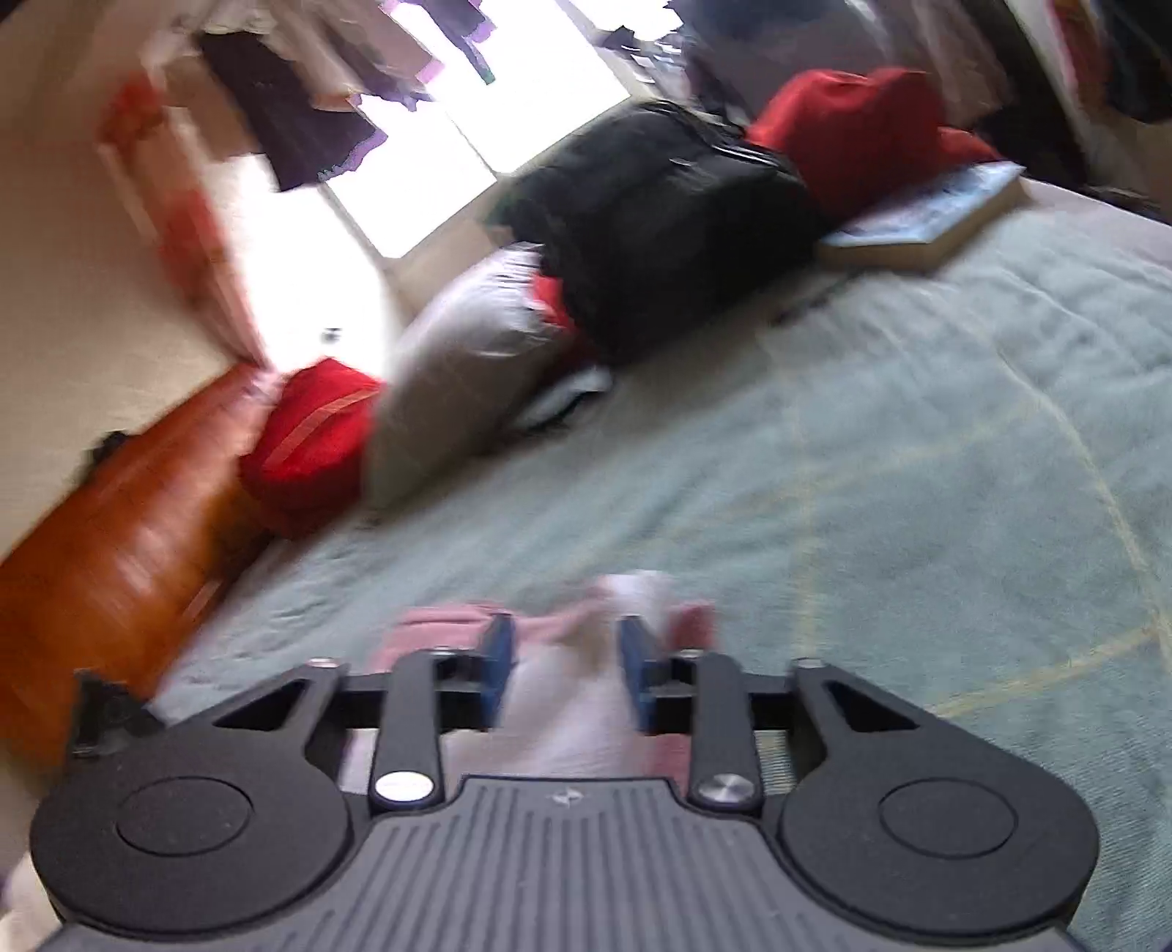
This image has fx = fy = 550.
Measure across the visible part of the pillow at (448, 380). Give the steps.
True size ≈ 41.5 cm
Edges: (365, 471), (530, 293)
Apparent size = √((530 - 365)² + (471 - 293)²) = 243 px
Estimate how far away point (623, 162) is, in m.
0.598
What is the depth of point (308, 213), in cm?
229.0
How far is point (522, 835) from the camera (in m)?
0.051
